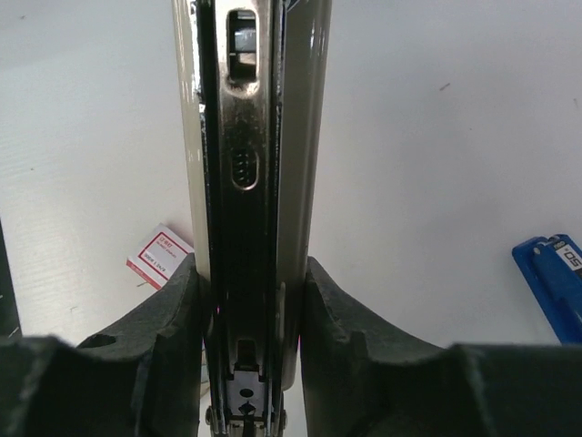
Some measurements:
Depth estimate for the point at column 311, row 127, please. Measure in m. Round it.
0.09 m

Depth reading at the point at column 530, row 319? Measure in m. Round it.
0.34 m

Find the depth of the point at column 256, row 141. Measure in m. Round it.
0.09 m

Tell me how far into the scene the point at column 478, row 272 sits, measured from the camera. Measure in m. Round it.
0.34 m

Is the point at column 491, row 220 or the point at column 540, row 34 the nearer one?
the point at column 491, row 220

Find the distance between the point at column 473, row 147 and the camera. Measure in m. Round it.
0.37 m

